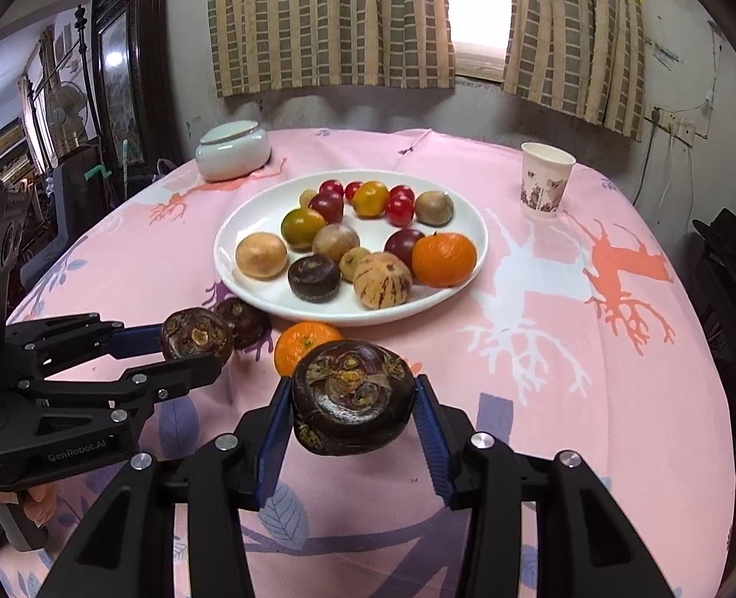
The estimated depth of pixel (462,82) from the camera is 77.1 cm.
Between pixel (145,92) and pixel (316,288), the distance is 146.2 cm.
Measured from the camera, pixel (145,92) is 85.2 cm away.
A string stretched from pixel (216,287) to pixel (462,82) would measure 96.7 cm.
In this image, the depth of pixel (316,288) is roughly 22.5 cm.
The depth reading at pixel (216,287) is 25.7 cm.
